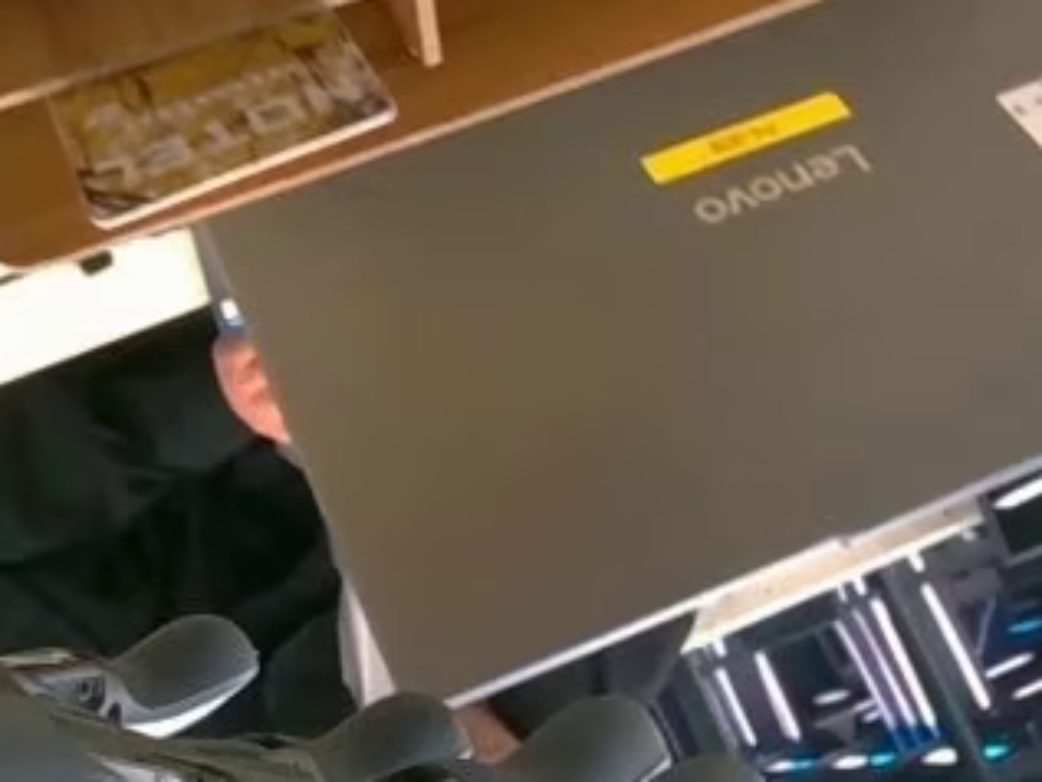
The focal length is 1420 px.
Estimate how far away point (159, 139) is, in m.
0.236
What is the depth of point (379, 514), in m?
0.403
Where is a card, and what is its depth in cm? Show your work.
Position in the image: (179, 126)
Edges: (74, 162), (370, 63)
Apparent size = √((370 - 74)² + (162 - 63)²) = 312 px
True size ≈ 5.3 cm
Distance from the camera = focal length · true size / apparent size = 1420 · 5.3 / 312 = 24.1 cm
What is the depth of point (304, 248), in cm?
45.7
